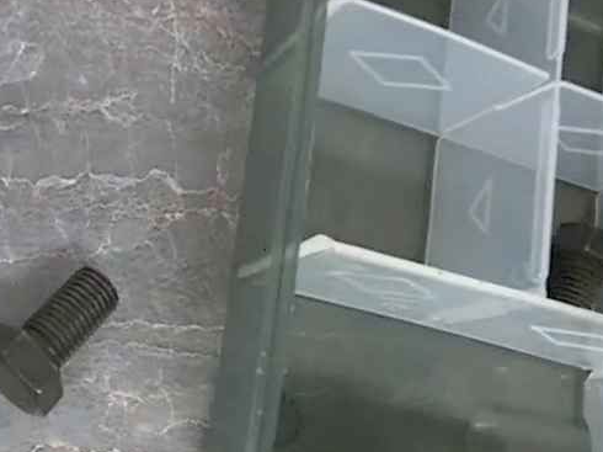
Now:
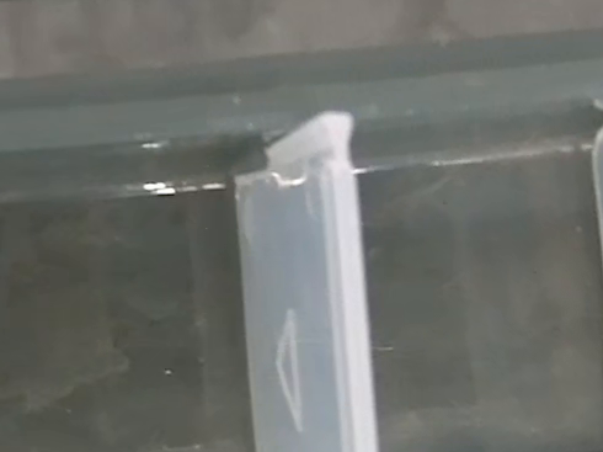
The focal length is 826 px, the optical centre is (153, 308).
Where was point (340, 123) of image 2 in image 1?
out of view
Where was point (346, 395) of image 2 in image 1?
out of view
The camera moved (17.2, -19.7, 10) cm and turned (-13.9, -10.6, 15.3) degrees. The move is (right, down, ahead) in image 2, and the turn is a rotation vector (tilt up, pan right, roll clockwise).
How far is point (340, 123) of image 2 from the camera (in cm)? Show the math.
Same point in image 1: out of view, so can't triangulate
Depth by eye ≈ 9.4 cm
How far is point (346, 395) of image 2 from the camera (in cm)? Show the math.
Same point in image 1: out of view, so can't triangulate
Depth by eye ≈ 9.7 cm
